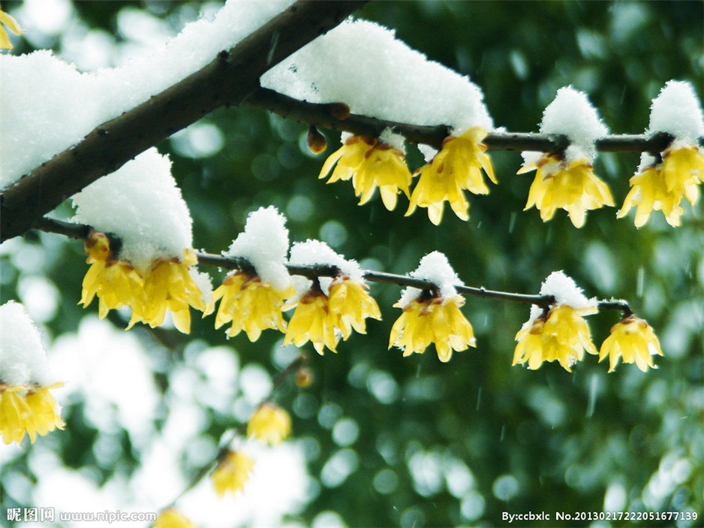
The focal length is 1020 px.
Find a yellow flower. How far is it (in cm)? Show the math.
Pixel: (453, 176)
Edge pixels: (407, 215), (485, 131)
Size in pixels = sqrt((485 - 407)^2 + (215 - 131)^2) = 115 px
Actual size ≈ 3.0 cm
Depth = focal length * actual size / size in pixels = 1020 * 3.0 / 115 = 26.6 cm
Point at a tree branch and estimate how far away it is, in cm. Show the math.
Pixel: (334, 272)
Edge pixels: (37, 227), (631, 312)
Size in pixels = sqrt((631 - 37)^2 + (312 - 227)^2) = 600 px
Actual size ≈ 16.8 cm
Depth = focal length * actual size / size in pixels = 1020 * 16.8 / 600 = 28.6 cm
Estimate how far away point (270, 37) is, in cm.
23.6
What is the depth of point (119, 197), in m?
0.262
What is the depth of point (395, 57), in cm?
27.0
